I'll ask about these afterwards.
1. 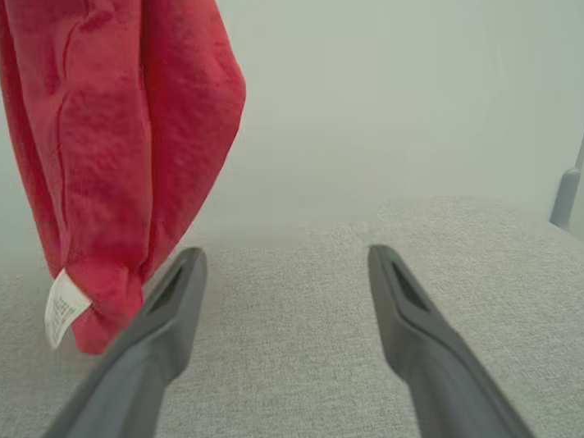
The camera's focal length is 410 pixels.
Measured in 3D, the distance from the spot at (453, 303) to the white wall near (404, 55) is 0.573 m.
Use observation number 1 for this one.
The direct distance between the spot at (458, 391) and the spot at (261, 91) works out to 0.733 m.
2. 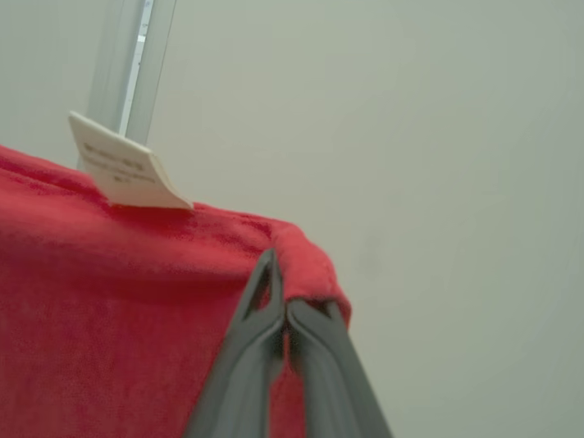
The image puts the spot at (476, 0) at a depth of 0.511 m.
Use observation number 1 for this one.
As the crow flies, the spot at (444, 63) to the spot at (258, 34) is 0.353 m.
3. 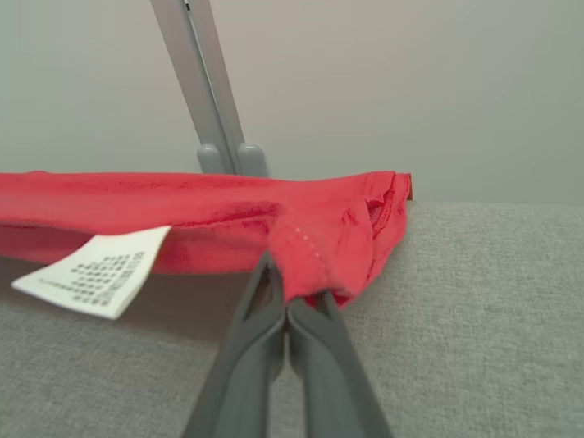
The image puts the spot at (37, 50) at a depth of 0.584 m.
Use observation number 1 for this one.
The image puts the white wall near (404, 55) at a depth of 0.758 m.
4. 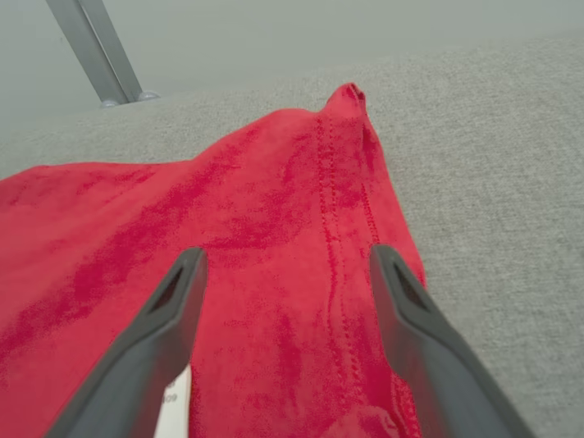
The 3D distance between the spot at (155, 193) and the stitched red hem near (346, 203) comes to 0.083 m.
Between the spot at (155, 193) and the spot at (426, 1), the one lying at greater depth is the spot at (426, 1).
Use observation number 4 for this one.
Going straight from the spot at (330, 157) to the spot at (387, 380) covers 0.095 m.
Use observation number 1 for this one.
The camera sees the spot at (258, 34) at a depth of 0.704 m.
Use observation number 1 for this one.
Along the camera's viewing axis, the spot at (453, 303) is 0.326 m out.
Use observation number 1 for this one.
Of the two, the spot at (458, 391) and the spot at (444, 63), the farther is the spot at (444, 63).
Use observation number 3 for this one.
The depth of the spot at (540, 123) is 0.488 m.
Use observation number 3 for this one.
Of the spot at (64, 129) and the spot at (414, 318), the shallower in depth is the spot at (414, 318).
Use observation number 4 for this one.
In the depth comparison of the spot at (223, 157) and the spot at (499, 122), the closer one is the spot at (223, 157).
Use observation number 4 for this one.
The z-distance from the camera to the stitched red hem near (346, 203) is 0.168 m.
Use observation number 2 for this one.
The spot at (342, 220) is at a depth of 0.504 m.
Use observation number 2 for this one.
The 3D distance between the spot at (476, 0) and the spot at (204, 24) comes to 0.343 m.
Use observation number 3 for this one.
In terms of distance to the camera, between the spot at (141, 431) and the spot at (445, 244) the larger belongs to the spot at (445, 244).
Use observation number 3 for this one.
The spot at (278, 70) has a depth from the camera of 0.523 m.
